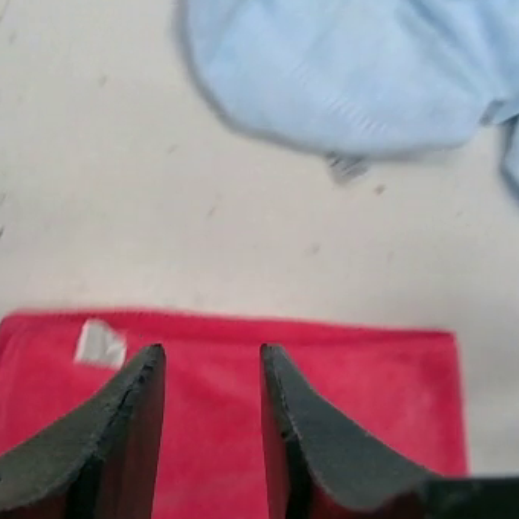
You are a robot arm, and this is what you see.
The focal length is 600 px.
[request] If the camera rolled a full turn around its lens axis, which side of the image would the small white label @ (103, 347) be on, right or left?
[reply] Left.
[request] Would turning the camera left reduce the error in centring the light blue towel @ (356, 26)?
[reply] No.
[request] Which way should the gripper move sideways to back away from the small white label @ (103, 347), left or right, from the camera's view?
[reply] Right.
